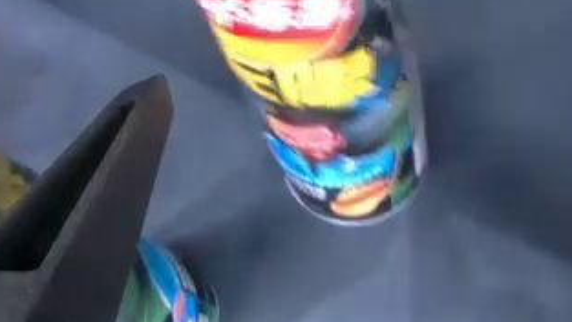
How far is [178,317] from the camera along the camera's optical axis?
21.6 cm

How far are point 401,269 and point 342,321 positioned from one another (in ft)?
0.10

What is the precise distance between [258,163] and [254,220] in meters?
0.03

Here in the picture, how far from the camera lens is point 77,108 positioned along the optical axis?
31.3 centimetres

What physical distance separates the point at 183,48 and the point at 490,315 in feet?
0.65

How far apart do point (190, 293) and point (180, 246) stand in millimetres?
41

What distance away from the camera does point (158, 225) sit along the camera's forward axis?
0.901 ft

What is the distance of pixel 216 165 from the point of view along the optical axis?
28.1 centimetres

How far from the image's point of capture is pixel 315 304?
0.24m

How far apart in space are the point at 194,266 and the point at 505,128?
14.7 centimetres

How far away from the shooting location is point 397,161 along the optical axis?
214mm

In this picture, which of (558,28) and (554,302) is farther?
(558,28)

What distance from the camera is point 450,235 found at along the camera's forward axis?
24.3cm

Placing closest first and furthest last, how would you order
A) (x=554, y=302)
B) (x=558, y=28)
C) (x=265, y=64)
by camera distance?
(x=265, y=64), (x=554, y=302), (x=558, y=28)

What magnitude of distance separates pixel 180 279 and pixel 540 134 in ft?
0.53

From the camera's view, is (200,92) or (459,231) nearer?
(459,231)

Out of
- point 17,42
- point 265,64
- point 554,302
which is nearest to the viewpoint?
point 265,64

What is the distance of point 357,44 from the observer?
0.14 meters

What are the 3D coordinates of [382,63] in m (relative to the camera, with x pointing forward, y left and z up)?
(0.152, -0.025, 0.025)

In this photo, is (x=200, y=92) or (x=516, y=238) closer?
(x=516, y=238)

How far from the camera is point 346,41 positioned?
0.13m

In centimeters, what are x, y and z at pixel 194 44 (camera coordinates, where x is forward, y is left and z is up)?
(31.5, 4.7, 6.1)

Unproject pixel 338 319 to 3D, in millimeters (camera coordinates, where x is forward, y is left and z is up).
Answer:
(239, -21, -62)
